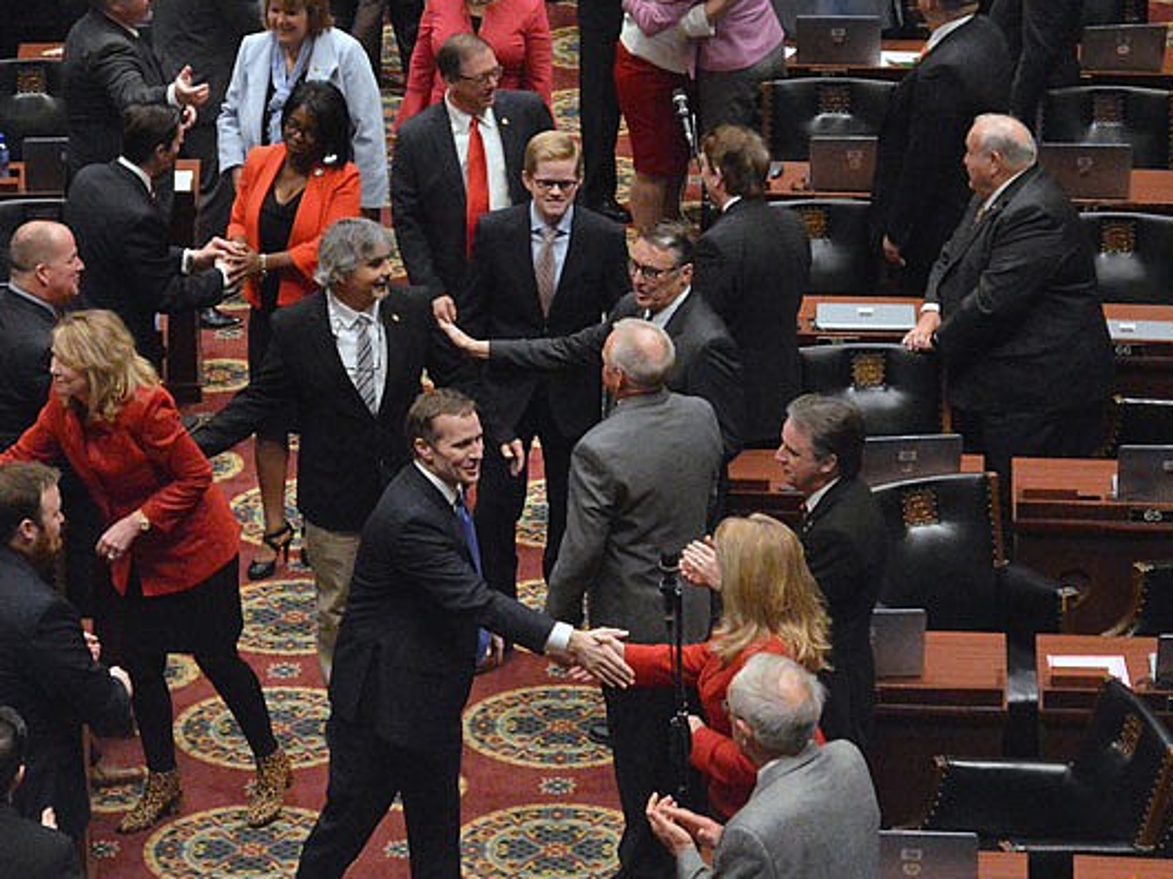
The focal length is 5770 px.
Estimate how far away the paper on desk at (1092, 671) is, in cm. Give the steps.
Endpoints: (1045, 666), (1128, 671)
True size ~ 19.8 cm
Size in pixels = sqrt((1128 - 1045)**2 + (671 - 666)**2) = 83 px
Depth = focal length * true size / size in pixels = 5770 * 19.8 / 83 = 1376.5 cm
